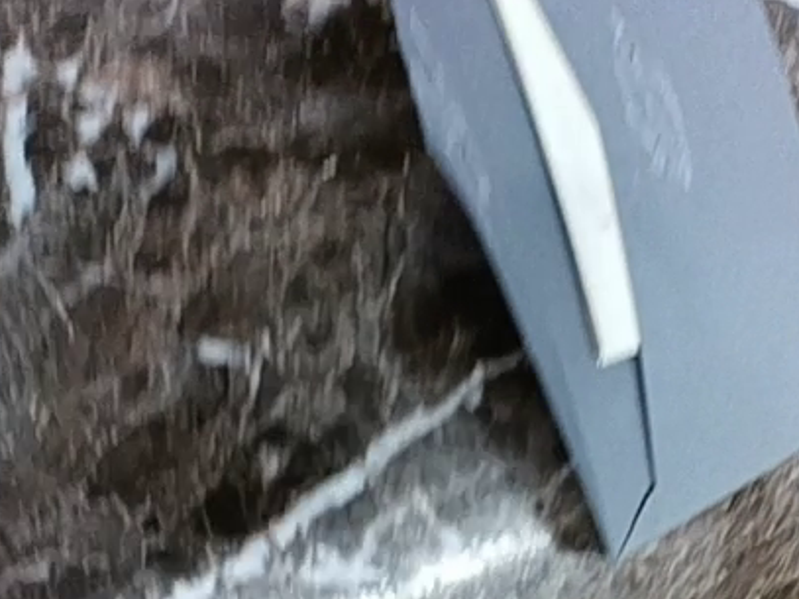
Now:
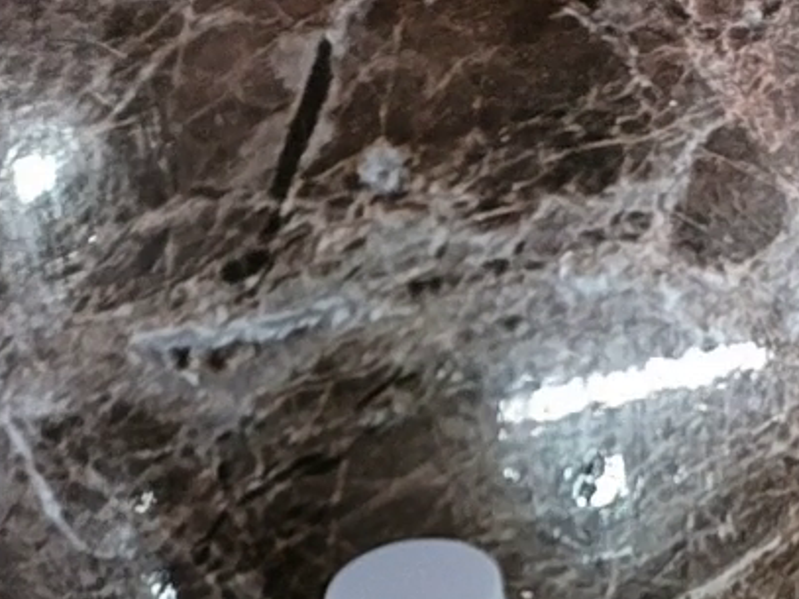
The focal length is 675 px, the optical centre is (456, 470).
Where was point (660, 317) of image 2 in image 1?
out of view
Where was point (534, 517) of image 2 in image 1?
out of view
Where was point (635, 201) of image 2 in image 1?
out of view
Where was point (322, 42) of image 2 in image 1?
out of view
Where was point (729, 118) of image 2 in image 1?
out of view
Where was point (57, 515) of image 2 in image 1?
out of view
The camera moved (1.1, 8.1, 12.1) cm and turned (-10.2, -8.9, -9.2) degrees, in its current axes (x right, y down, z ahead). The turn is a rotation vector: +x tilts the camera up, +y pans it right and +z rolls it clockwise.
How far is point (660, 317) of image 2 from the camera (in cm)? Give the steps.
Match in image 1: out of view, so can't triangulate
Depth by eye ≈ 7.5 cm
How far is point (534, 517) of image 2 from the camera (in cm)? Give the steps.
Match in image 1: out of view, so can't triangulate
Depth by eye ≈ 8.3 cm
